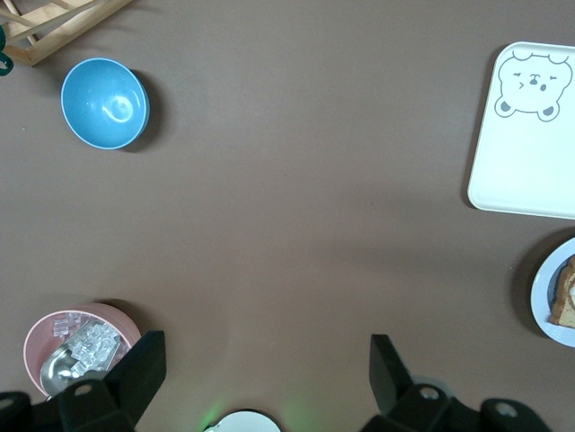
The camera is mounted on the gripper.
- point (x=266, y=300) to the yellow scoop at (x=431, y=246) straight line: no yellow scoop visible
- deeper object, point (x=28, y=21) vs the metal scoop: the metal scoop
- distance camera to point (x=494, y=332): 65.1cm
